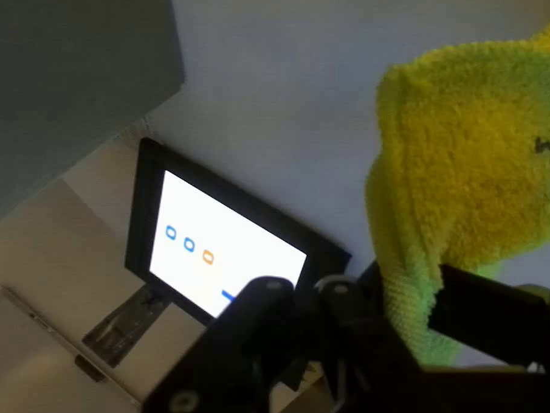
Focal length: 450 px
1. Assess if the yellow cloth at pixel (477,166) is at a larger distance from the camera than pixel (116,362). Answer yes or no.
no
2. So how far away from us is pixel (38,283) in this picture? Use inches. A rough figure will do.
82 in
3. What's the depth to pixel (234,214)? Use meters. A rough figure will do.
0.52 m
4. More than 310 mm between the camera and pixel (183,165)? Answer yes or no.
yes
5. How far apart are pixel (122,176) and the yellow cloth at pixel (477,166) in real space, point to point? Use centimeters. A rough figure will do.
69 cm
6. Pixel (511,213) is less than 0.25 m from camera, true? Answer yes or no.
yes
